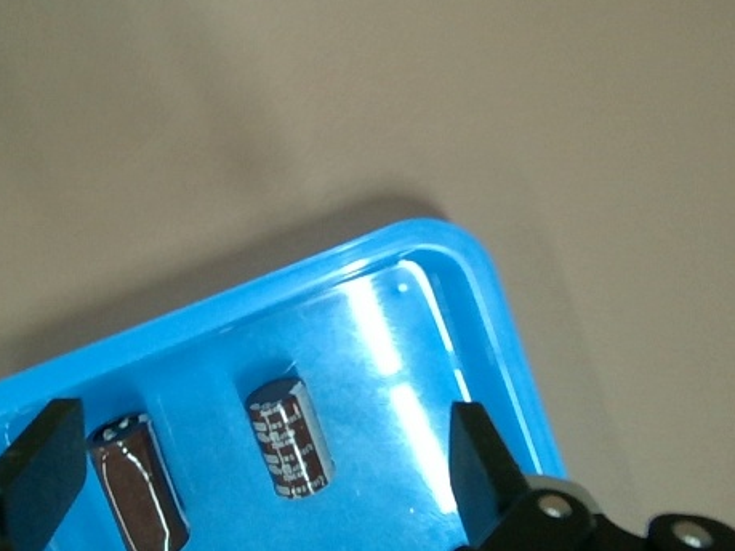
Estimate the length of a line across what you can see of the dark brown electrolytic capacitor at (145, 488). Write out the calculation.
Physical span ≈ 2.6 cm
Opposite edges: (110, 501), (168, 480)
Span in the image = √((168 - 110)² + (501 - 480)²) = 62 px
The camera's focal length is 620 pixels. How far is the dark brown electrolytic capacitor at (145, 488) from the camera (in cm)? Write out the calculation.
Depth = focal length · physical span / span in the image = 620 · 2.6 / 62 = 26.0 cm
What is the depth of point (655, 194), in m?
0.315
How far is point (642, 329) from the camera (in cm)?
32.2
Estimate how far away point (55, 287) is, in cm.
28.7
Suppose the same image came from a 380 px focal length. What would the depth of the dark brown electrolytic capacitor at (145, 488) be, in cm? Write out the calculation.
Depth = focal length · physical span / span in the image = 380 · 2.6 / 62 = 15.9 cm
